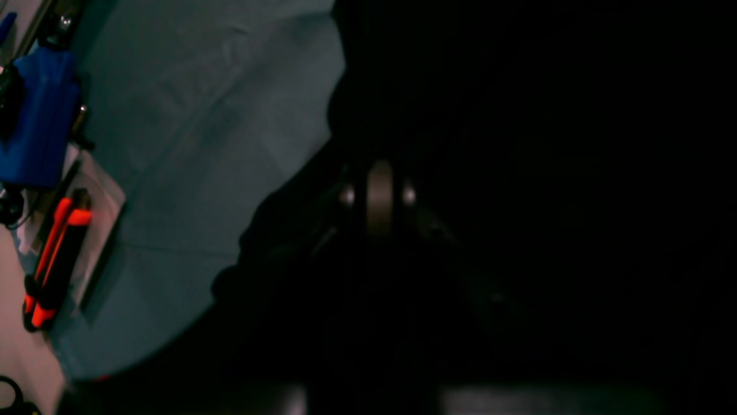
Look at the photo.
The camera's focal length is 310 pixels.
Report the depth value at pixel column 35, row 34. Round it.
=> roughly 0.30 metres
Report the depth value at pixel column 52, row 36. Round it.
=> roughly 0.29 metres
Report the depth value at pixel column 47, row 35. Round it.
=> roughly 0.29 metres
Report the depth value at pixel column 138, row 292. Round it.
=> roughly 0.25 metres
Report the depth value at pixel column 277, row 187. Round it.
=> roughly 0.20 metres
